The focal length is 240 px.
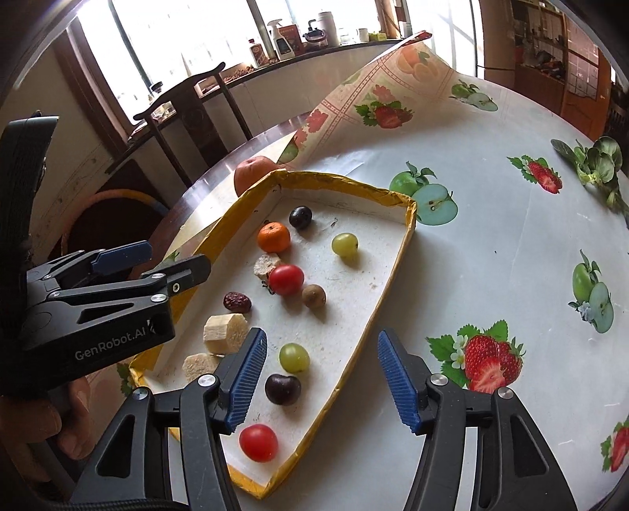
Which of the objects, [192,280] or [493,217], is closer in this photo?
[192,280]

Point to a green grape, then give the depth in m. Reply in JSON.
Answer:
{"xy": [345, 244], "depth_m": 0.230}

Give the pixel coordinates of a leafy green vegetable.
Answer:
(597, 165)

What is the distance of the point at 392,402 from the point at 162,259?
43.2 centimetres

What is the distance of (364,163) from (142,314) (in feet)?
1.025

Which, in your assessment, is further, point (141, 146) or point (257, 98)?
point (257, 98)

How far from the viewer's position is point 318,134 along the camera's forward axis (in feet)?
1.118

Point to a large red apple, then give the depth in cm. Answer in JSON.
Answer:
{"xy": [253, 173], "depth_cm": 28.9}

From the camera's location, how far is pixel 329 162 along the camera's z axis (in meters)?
0.332

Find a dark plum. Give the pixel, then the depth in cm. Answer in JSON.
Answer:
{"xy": [300, 217], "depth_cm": 26.6}

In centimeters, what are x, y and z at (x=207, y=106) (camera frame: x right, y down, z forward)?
(-50.6, -73.5, 81.9)

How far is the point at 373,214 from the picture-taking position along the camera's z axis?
0.859ft

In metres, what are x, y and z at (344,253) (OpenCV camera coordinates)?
(0.023, -0.016, 0.234)

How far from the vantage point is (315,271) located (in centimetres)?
24.3

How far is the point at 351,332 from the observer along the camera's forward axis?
0.200m

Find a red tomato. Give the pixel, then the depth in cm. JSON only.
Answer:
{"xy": [286, 279], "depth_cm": 21.8}

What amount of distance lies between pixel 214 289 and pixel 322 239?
13.6cm

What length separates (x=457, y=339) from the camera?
0.176m

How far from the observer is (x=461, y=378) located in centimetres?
15.7

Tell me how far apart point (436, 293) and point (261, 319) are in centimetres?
16.7

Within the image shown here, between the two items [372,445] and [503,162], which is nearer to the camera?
[372,445]

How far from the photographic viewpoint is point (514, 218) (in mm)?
203

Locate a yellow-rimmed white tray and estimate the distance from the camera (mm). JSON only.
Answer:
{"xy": [409, 212], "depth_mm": 218}
